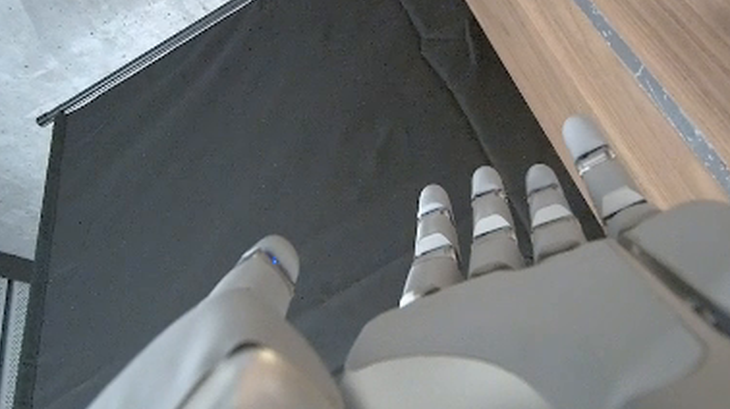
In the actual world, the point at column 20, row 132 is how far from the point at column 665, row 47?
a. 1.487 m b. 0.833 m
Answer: a.
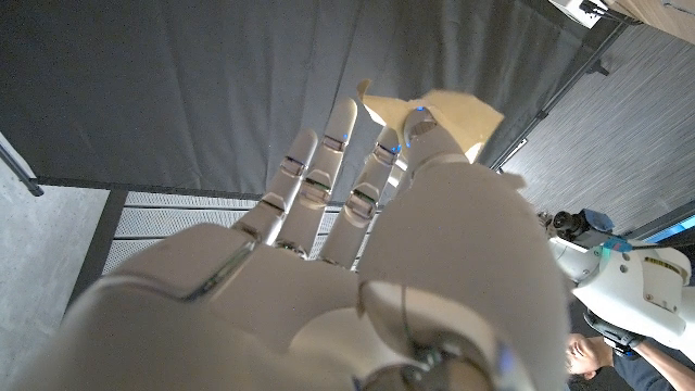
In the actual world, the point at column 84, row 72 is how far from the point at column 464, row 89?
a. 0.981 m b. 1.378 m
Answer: a.
